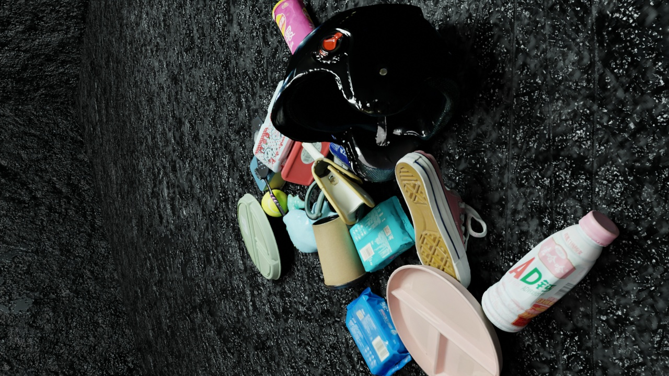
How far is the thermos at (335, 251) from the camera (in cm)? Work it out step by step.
Edge pixels: (321, 218), (348, 286)
Real size across the line of sight ≈ 14.0 cm
Size in pixels = sqrt((348 - 321)^2 + (286 - 218)^2) = 73 px
Focal length ≈ 480 px
Distance = focal length * real size / size in pixels = 480 * 14.0 / 73 = 92.1 cm
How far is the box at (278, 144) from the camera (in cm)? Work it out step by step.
Edge pixels: (280, 81), (306, 185)
Real size across the line of sight ≈ 22.0 cm
Size in pixels = sqrt((306 - 280)^2 + (185 - 81)^2) = 107 px
Distance = focal length * real size / size in pixels = 480 * 22.0 / 107 = 98.7 cm
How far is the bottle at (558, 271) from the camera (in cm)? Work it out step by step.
Edge pixels: (491, 322), (612, 220)
Real size across the line of sight ≈ 20.2 cm
Size in pixels = sqrt((612 - 491)^2 + (322 - 220)^2) = 158 px
Distance = focal length * real size / size in pixels = 480 * 20.2 / 158 = 61.4 cm
